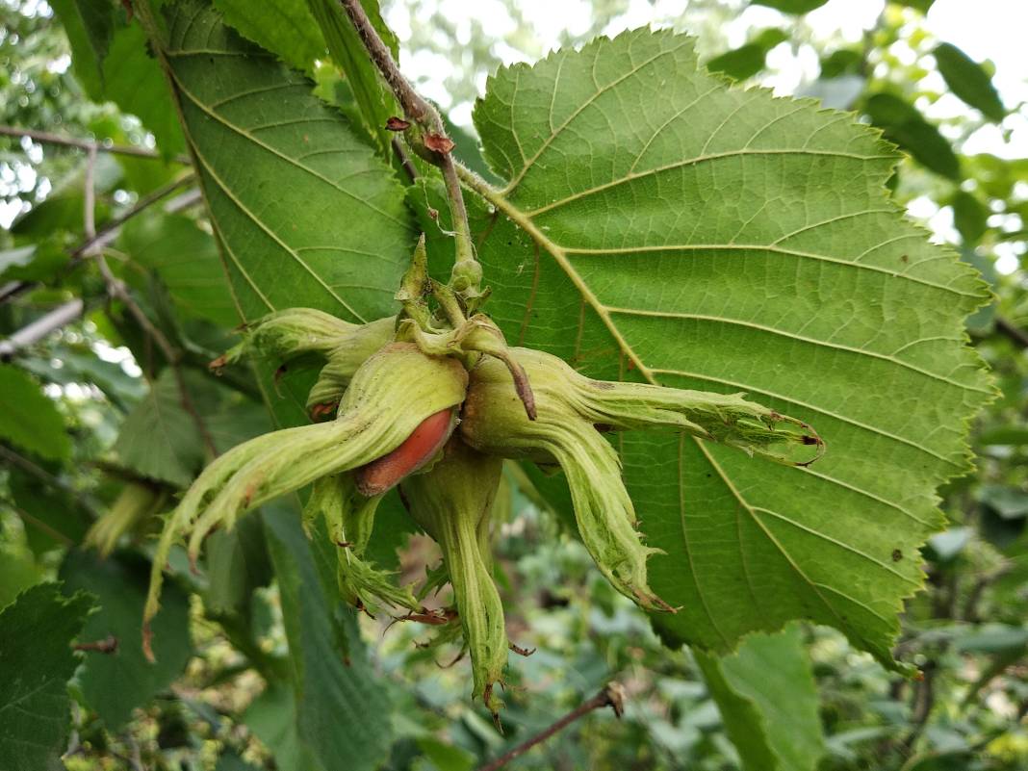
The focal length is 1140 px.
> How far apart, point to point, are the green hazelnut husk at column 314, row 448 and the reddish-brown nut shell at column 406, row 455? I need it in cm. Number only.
1.3
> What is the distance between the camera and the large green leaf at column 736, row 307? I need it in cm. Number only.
19.1
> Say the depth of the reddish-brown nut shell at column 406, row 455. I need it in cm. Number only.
14.6
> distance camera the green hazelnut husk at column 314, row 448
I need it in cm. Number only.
14.0
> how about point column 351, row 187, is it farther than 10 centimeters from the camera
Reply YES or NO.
YES.
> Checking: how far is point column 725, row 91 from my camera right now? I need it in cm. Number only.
18.6
